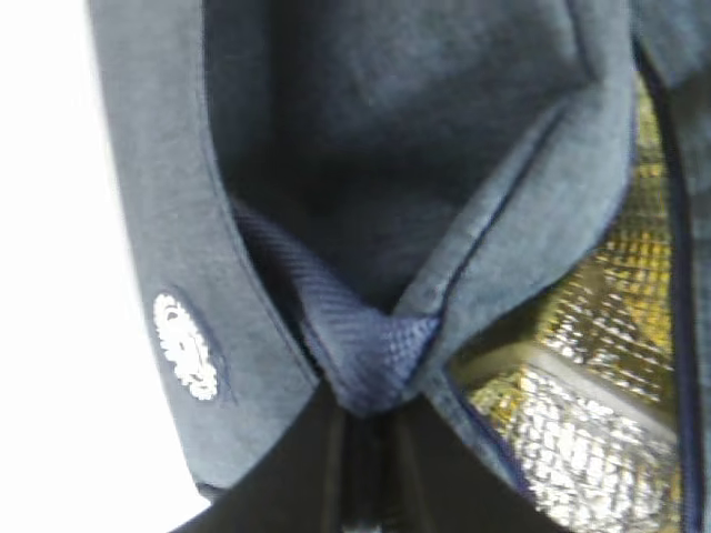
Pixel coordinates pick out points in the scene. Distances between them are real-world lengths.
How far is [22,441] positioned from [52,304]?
0.168 ft

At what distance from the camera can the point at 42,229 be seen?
0.21m

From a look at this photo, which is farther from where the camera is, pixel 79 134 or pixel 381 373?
pixel 79 134

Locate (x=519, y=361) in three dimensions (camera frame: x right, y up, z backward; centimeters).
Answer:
(6.6, -4.6, -22.2)

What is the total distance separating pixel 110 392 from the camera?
21.9cm

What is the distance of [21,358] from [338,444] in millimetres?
177

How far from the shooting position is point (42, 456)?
208 mm

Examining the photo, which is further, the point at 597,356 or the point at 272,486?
the point at 597,356

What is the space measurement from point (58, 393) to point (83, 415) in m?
0.01

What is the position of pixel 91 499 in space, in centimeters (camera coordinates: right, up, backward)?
(-10.2, -9.7, -21.3)

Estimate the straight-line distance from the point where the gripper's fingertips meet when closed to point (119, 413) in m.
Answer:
0.14

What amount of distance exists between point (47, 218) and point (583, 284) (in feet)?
0.69

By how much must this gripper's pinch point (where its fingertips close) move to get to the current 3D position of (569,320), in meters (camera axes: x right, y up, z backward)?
(0.081, 0.007, -0.096)

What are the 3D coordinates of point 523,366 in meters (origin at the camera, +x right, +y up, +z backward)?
(0.068, -0.048, -0.221)

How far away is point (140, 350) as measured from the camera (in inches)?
8.83

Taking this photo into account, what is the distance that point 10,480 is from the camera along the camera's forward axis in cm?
20.3

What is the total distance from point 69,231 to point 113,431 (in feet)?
0.27

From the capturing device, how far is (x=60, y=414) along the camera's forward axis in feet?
0.69

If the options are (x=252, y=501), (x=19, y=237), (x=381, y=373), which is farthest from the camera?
(x=19, y=237)

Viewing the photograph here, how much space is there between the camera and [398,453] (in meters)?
0.08

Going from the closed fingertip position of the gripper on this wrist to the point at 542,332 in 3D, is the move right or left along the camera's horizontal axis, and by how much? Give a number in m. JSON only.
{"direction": "right", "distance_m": 0.072}

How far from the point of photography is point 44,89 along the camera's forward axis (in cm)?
21.7

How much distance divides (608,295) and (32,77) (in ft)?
0.78

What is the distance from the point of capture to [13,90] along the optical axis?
0.21 metres

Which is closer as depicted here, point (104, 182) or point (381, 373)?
point (381, 373)

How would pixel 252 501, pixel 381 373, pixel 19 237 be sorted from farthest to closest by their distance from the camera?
1. pixel 19 237
2. pixel 381 373
3. pixel 252 501

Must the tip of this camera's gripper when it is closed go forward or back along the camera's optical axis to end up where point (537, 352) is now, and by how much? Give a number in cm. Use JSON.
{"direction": "forward", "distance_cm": 10.0}
